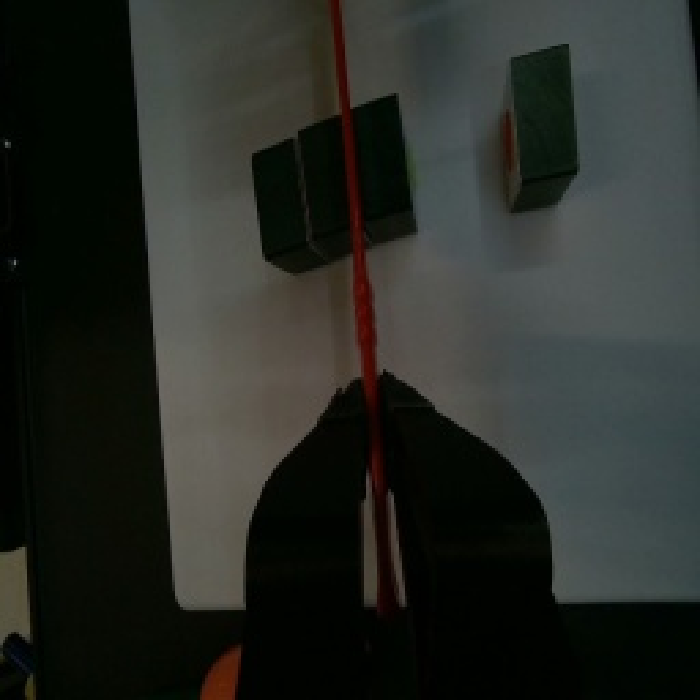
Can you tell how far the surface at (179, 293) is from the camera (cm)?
about 24.3 cm

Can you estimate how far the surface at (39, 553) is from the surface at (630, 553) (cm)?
about 32.9 cm

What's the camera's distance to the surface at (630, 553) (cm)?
about 18.1 cm

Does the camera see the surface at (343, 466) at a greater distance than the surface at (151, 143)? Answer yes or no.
no

